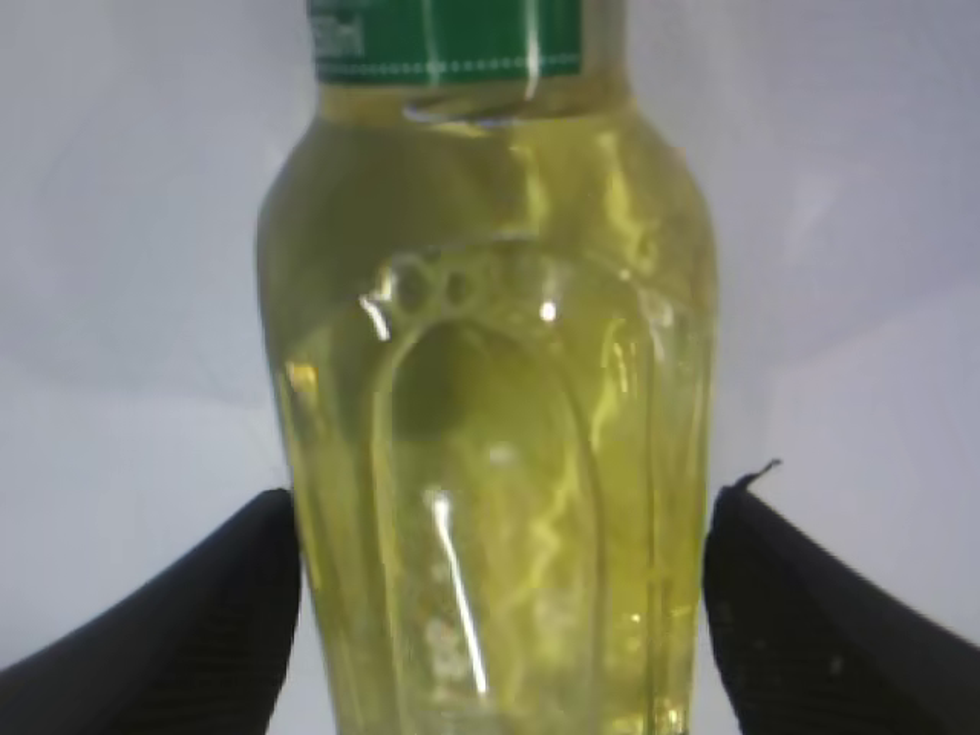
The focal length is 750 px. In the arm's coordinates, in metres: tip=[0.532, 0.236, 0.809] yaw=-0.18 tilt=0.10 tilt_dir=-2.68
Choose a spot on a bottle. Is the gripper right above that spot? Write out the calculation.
Bottle: at (487, 251)
Going straight down, the gripper lands at: (518, 412)
Gap right in the image ≈ -0.005 m
Gap up in the image ≈ 0.040 m
Image right, in the arm's axes = (cos(yaw), sin(yaw)) = (cos(-0.18), sin(-0.18)) = (0.984, -0.179)
Image up, in the arm's axes = (-sin(yaw), cos(yaw)) = (0.179, 0.984)
Move = gap right × image right + gap up × image up = -0.005 × (0.984, -0.179) + 0.040 × (0.179, 0.984) = (0.002, 0.040) m
Goal = tip + move = (0.532, 0.236) + (0.002, 0.040) = (0.534, 0.276) m
Distance to move = √(0.002² + 0.040²) = 0.040 m
Lined up (within 0.02 m)? 0.040 ≥ 0.02, so no
